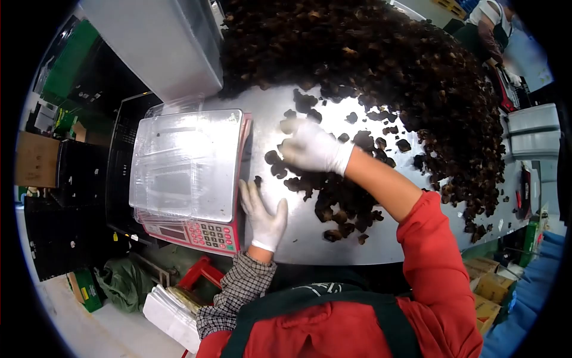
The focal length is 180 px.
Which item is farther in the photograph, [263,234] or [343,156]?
[263,234]

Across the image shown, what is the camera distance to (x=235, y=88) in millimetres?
415

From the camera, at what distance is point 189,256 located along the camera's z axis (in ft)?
4.174

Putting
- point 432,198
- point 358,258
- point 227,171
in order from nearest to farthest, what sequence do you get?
1. point 432,198
2. point 227,171
3. point 358,258

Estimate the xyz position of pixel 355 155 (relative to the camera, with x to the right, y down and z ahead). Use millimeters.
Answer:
(102, -41, 283)

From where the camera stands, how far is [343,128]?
42.9 cm

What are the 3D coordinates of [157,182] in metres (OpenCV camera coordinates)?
(-0.294, 0.004, 0.319)

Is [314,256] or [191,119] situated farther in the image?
[314,256]

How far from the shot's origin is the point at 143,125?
316mm

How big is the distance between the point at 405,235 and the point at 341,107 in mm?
343

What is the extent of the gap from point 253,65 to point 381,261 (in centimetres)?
59.4

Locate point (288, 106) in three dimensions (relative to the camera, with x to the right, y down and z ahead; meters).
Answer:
(-0.011, -0.188, 0.437)

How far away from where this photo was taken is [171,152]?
1.061ft

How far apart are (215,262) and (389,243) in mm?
1147

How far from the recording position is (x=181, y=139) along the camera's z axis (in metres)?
0.325

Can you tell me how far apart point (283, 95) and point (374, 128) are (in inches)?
9.88

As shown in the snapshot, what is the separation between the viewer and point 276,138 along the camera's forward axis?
429 mm

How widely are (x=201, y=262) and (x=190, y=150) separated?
1.113 metres

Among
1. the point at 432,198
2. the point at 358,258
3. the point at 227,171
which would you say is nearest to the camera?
the point at 432,198

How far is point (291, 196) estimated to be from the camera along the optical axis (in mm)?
416

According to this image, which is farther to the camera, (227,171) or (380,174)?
(227,171)

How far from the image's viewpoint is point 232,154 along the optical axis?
323 millimetres

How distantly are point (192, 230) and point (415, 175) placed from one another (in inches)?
23.17
